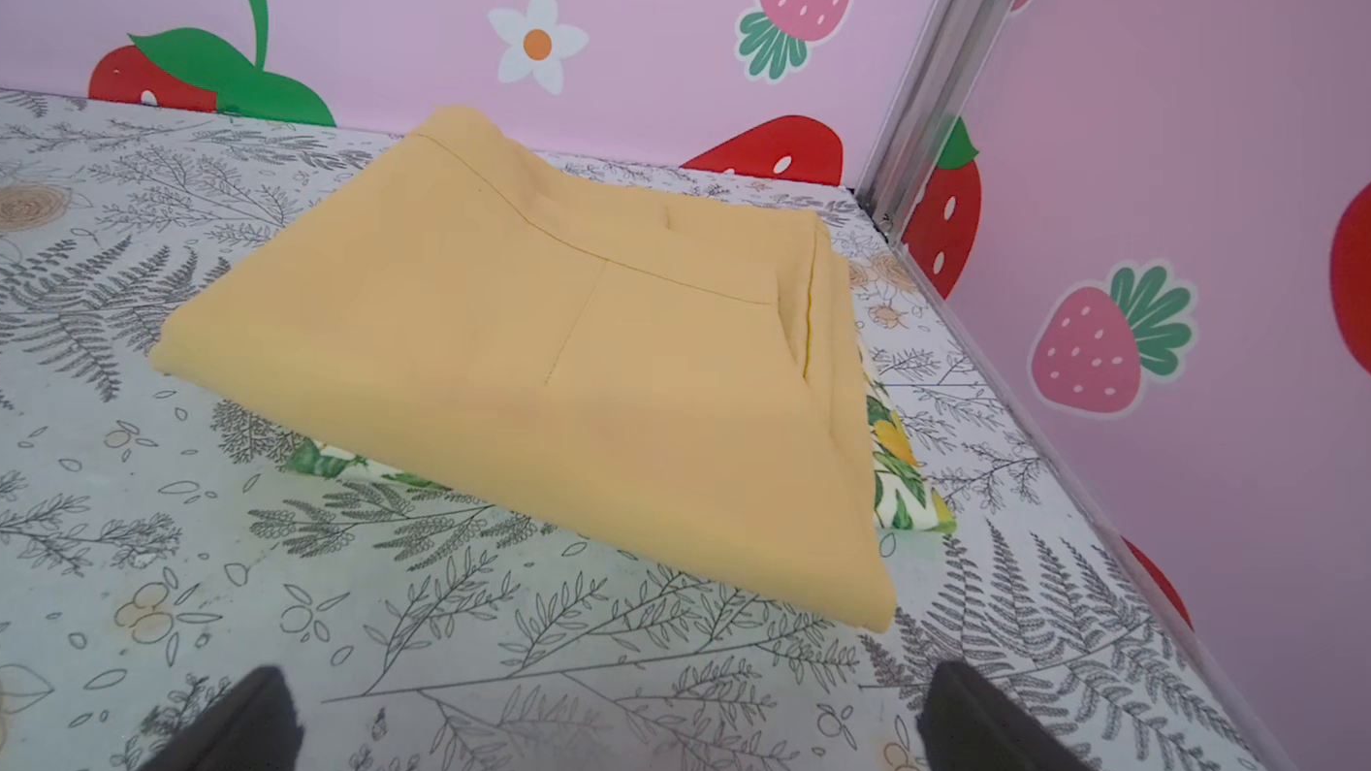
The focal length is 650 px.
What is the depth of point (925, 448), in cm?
29.3
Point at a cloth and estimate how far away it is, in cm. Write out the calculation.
Position in the image: (586, 350)
Edges: (269, 242), (868, 430)
Apparent size = sqrt((868 - 269)^2 + (430 - 242)^2) = 628 px
Real size ≈ 22.1 cm
Depth = focal length * real size / apparent size = 650 * 22.1 / 628 = 22.9 cm
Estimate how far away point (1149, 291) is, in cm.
32.5
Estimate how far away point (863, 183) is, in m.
0.512
